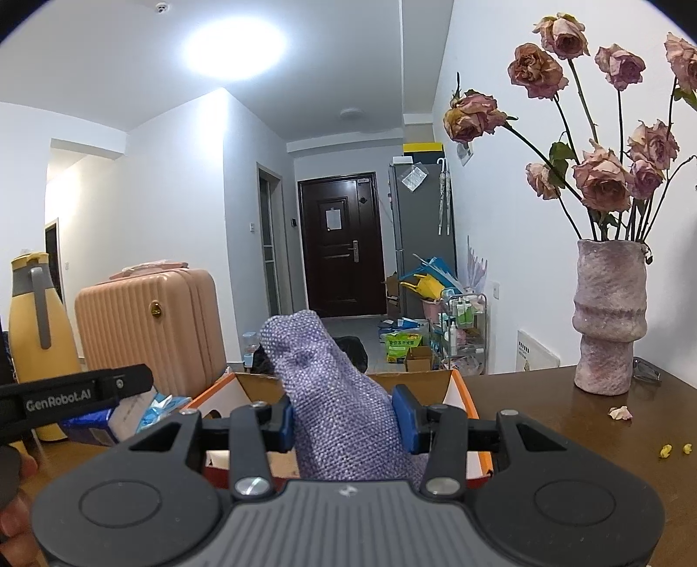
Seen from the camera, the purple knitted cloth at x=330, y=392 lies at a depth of 4.5 in.
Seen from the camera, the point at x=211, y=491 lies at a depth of 2.0 in.
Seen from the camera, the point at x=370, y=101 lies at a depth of 120.6 in.
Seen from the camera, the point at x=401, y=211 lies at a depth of 110.5 in.
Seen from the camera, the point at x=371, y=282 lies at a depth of 183.2 in.
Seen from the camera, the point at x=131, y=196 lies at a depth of 103.6 in.
